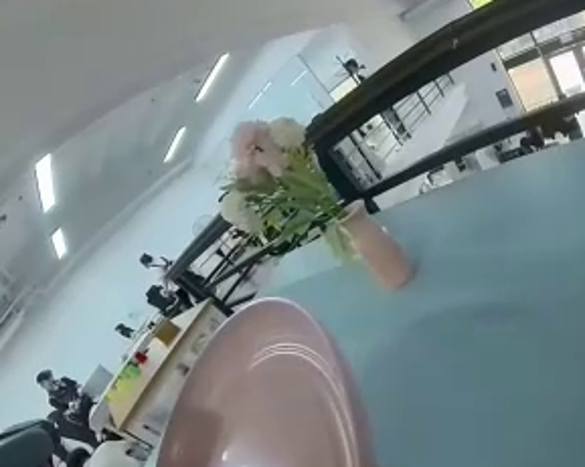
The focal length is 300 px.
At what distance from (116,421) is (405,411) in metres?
1.614

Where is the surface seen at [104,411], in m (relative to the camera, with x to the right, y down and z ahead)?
(-2.008, 1.613, 2.646)

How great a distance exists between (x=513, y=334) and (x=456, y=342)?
60 mm

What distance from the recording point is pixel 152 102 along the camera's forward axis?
5.431 metres

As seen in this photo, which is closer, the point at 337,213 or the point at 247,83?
the point at 337,213

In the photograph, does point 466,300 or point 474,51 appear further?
point 474,51

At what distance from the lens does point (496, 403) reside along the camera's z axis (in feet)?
0.593

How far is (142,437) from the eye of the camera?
1.183m

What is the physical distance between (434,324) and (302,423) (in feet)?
0.736

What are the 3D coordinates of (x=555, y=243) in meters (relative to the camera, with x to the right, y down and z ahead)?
(0.288, -0.007, 0.266)

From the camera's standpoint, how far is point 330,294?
565 mm

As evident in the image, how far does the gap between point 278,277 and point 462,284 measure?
0.639m

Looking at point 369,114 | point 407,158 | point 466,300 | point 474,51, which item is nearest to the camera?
point 466,300

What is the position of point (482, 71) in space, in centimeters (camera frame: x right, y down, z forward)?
(385.7, -385.0, 589.9)

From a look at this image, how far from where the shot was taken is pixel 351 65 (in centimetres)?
500.2

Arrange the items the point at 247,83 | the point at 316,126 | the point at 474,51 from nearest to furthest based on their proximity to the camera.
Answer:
the point at 474,51
the point at 316,126
the point at 247,83

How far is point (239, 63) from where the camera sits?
5.495 m

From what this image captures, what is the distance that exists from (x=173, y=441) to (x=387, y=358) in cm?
24.0

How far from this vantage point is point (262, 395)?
186mm

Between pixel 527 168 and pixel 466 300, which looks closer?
pixel 466 300

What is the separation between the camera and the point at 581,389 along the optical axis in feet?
0.447

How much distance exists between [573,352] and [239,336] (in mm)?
264

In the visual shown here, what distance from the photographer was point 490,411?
179 millimetres
